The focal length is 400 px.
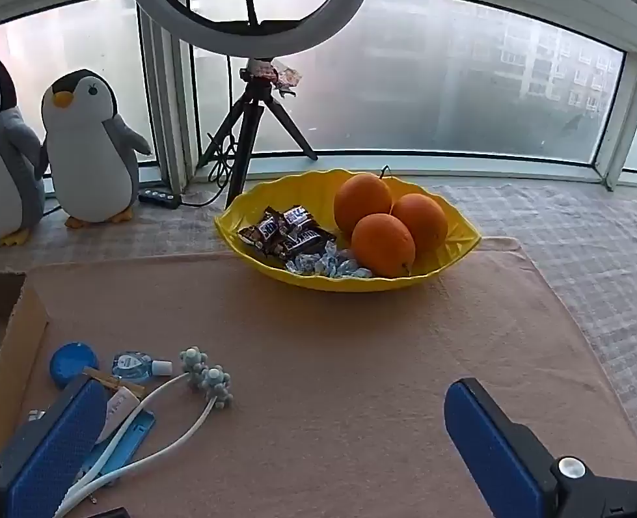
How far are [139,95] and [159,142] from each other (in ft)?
0.267

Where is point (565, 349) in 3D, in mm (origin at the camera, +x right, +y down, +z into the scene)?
(284, 100, 390)

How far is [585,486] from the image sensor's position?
0.196 feet

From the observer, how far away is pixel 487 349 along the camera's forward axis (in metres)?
0.388

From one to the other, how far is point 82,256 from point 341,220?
0.331 m

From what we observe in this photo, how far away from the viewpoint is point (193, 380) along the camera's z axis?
1.042 feet

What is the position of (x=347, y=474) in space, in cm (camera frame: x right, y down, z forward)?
(2.6, 16.7, 28.2)

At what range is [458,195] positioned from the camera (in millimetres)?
629

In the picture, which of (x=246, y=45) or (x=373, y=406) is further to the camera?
(x=246, y=45)

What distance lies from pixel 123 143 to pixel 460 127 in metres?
0.548

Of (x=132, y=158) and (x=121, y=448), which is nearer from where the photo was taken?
(x=121, y=448)

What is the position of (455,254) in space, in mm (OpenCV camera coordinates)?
(161, -6, 453)

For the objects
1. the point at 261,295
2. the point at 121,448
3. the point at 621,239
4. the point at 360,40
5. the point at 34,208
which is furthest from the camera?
the point at 621,239

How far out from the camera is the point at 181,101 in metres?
0.501

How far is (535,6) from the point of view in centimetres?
48.4

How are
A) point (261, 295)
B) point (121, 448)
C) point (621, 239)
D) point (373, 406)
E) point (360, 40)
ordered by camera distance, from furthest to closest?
point (621, 239), point (360, 40), point (261, 295), point (373, 406), point (121, 448)

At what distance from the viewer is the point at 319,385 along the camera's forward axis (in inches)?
13.56

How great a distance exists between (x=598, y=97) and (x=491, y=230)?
1.528ft

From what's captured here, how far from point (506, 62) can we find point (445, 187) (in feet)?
0.838

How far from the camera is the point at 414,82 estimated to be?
591 mm

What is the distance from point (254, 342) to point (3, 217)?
40.8 cm

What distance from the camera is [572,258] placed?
0.525 meters

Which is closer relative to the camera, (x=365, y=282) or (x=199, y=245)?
(x=365, y=282)
